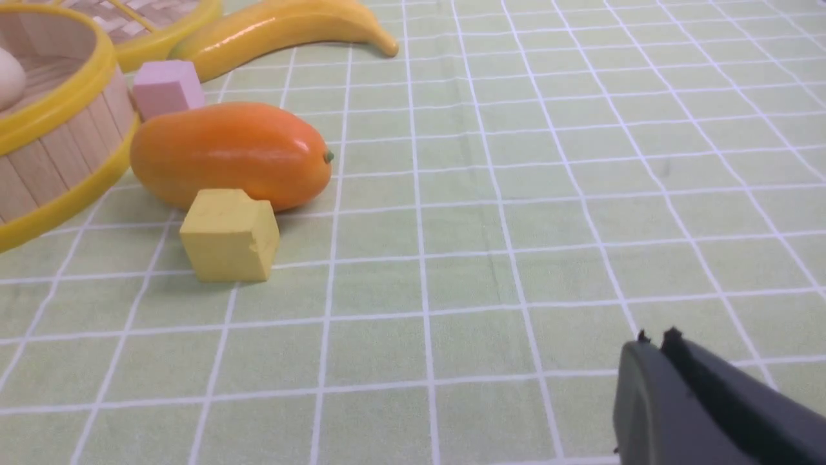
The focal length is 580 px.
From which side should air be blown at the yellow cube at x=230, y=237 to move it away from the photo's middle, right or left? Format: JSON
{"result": "right"}
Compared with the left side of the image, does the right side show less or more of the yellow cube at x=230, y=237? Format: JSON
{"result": "less"}
